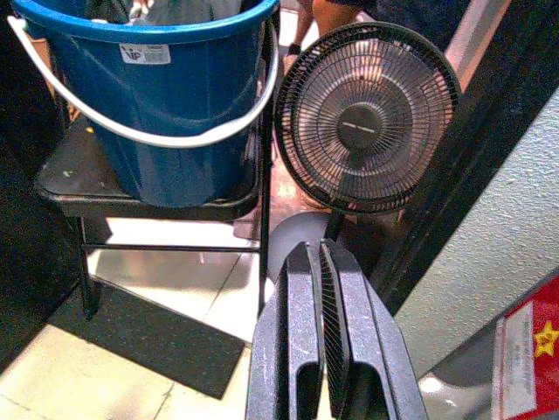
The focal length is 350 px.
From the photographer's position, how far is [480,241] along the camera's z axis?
35.3 cm

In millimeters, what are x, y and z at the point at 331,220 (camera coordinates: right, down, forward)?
(124, 39, 838)

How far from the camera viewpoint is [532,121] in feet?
0.88

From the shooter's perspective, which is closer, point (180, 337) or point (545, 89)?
point (545, 89)

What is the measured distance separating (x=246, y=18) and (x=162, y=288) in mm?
696

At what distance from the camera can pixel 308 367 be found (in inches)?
2.57

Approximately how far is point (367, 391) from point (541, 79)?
11.05 inches

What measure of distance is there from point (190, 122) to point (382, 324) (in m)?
0.41

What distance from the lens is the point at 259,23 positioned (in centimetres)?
39.3

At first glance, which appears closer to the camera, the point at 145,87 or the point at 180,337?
the point at 145,87

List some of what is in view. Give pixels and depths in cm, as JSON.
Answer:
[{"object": "small black fan", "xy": [367, 131], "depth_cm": 62.2}]

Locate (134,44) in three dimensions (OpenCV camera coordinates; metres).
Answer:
(-0.143, -0.156, 0.349)

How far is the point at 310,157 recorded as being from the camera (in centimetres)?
67.7

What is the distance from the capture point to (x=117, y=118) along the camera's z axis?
1.390ft

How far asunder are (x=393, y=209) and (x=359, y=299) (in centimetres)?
59.7

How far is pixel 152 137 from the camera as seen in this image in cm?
41.4

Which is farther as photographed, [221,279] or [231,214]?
[221,279]

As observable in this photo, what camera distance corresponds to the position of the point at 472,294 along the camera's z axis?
1.328 ft
